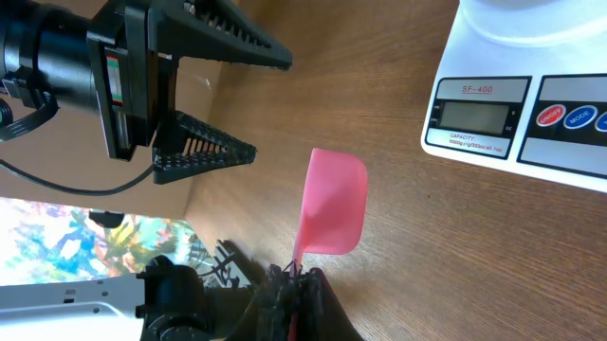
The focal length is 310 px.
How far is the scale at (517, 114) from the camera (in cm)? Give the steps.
Physical size ≈ 8.5 cm
Opposite edges: (512, 171), (541, 35)
Apparent size = √((541 - 512)² + (171 - 35)²) = 139 px
Depth = focal length × physical size / apparent size = 310 × 8.5 / 139 = 19.0 cm
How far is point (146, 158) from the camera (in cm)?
82.1
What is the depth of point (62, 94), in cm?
17.5
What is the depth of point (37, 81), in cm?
16.9
